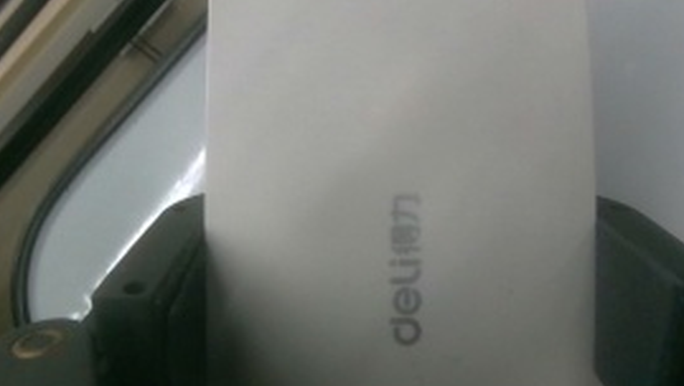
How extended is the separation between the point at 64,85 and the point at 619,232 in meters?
0.898

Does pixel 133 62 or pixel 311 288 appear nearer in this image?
pixel 311 288

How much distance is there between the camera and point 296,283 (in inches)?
3.32

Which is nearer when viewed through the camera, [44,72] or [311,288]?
[311,288]

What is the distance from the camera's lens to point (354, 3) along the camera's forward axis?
8.6 cm

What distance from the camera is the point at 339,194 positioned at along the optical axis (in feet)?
0.278

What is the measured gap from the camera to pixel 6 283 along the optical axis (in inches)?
49.62

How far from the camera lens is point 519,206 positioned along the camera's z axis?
85 mm

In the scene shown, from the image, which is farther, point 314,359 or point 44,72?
point 44,72

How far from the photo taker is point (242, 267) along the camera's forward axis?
85mm

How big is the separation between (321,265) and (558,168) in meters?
0.040

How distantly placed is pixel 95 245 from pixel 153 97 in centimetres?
3.2

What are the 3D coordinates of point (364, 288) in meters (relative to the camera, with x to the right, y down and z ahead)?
(0.004, 0.015, 0.084)

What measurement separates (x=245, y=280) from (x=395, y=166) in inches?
1.14

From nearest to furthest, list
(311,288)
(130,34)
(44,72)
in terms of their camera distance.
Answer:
(311,288) < (130,34) < (44,72)

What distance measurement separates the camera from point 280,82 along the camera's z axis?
85 mm

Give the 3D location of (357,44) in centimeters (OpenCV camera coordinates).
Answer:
(0.2, -2.3, 8.6)

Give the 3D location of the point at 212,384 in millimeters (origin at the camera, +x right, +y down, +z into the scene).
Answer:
(-20, 30, 85)

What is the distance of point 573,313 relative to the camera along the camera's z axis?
8.6 centimetres

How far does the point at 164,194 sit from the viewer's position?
11.2 centimetres

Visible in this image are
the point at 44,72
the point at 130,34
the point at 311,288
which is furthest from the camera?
the point at 44,72

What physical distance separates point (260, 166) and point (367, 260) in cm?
2.2

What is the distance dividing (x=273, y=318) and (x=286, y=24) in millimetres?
46
